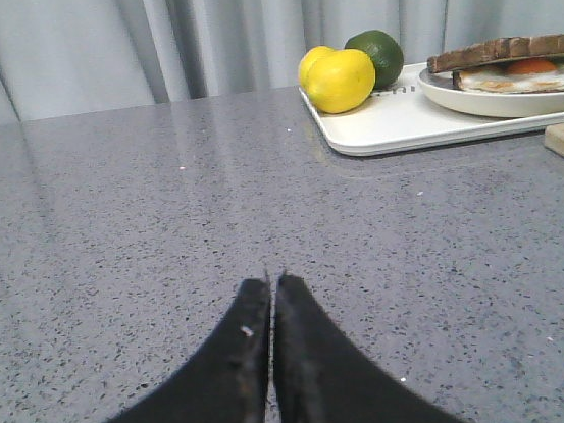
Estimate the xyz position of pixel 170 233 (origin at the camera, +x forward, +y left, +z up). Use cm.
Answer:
(33.7, 7.5, -1.5)

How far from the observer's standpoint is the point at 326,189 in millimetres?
370

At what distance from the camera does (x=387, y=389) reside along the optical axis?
7.0 centimetres

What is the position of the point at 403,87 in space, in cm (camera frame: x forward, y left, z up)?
(59.5, -14.4, 14.8)

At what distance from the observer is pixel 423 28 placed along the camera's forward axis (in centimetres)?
67.5

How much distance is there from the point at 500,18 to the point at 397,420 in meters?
0.80

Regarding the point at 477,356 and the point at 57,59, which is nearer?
the point at 477,356

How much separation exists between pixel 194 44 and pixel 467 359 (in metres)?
0.59

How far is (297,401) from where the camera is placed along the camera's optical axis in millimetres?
80

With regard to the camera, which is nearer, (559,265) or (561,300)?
(561,300)

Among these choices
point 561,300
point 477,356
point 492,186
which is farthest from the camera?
point 492,186

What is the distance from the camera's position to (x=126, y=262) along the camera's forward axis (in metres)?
0.31

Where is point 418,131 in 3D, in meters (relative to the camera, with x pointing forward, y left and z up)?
(0.450, -0.122, 0.071)

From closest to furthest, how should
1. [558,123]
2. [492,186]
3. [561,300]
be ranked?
[561,300] < [492,186] < [558,123]

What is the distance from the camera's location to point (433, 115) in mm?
487

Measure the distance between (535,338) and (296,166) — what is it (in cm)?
24.2

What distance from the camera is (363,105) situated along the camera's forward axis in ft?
1.79

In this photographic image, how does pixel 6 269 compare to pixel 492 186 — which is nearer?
pixel 6 269

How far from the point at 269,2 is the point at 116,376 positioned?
553 mm

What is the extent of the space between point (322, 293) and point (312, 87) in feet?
1.00

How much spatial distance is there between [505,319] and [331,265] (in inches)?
3.54

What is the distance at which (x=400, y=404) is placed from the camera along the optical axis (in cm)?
6.7

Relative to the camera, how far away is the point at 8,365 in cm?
23.9
